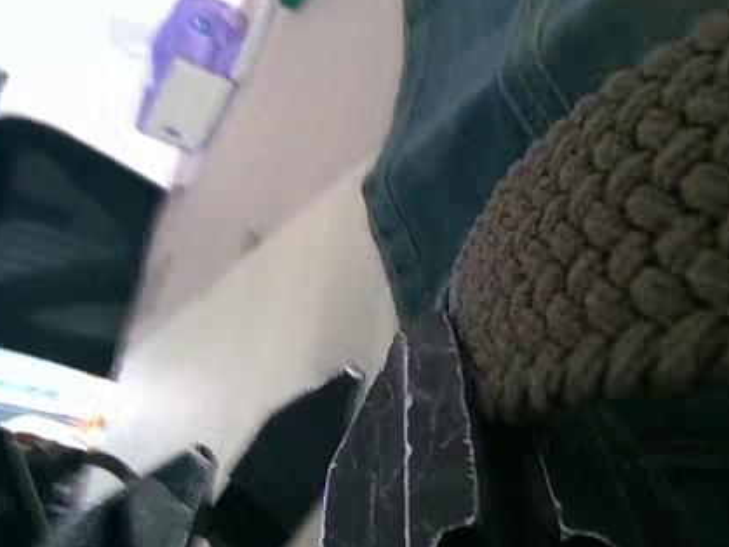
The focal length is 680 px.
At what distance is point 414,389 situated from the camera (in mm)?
72

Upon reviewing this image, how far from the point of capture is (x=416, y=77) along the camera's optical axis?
0.267m

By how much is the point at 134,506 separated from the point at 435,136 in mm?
130

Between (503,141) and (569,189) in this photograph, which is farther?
(503,141)

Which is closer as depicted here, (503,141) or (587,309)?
(587,309)

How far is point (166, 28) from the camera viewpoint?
2.180 ft

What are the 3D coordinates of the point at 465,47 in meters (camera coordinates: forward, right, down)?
(0.244, 0.037, -0.082)

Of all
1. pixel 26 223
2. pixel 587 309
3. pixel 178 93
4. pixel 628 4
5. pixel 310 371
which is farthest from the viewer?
pixel 26 223

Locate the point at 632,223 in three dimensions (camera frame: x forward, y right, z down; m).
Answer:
(0.059, 0.024, -0.004)

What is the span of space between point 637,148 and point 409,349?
33 millimetres

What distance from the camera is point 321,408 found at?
196 millimetres

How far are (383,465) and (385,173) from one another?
7.31 inches

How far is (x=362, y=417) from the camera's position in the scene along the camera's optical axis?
72 millimetres

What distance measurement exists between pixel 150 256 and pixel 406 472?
28.56 inches

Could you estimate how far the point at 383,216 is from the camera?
0.769 feet

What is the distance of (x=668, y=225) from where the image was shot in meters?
0.056

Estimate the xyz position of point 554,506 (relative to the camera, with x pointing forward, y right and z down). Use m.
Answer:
(0.060, 0.017, 0.021)

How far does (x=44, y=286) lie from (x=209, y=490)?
3.526 ft

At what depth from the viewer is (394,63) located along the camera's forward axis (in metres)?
0.312

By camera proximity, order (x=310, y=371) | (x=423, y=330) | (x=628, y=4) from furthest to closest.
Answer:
1. (x=310, y=371)
2. (x=628, y=4)
3. (x=423, y=330)

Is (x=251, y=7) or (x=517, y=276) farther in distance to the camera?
(x=251, y=7)

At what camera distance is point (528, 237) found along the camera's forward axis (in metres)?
0.069

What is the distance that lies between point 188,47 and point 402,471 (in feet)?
2.089
